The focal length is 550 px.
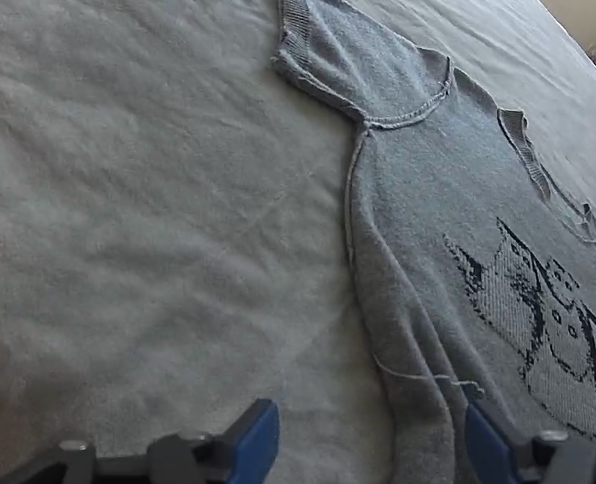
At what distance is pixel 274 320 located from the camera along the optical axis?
0.216 meters

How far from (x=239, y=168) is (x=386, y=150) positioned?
0.409ft

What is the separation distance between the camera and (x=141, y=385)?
0.539 feet

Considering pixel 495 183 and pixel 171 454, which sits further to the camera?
pixel 495 183

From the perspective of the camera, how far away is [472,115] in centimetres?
46.8

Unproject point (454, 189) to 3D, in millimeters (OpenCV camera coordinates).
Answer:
(107, -37, 369)

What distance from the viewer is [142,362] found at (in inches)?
6.66

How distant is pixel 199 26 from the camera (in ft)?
0.937

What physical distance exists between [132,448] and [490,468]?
0.104 m

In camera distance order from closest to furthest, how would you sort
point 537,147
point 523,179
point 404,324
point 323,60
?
point 404,324, point 323,60, point 523,179, point 537,147

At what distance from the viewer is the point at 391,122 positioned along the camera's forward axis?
358 millimetres

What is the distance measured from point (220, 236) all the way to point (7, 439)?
11.6cm

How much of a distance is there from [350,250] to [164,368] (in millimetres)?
122

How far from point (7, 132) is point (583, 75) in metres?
1.270

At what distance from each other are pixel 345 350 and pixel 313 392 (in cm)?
3.0

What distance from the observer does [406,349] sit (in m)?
0.244

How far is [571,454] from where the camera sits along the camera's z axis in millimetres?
82

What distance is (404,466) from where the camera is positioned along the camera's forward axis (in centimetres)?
21.1

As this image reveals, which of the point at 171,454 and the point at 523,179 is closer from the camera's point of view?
the point at 171,454

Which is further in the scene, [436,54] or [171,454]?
[436,54]

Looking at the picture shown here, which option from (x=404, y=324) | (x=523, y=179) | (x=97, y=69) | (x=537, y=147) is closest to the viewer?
(x=97, y=69)

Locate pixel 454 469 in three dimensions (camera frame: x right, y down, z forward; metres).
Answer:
(0.066, 0.098, 0.215)

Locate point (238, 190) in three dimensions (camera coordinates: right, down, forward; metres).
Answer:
(-0.026, -0.022, 0.239)
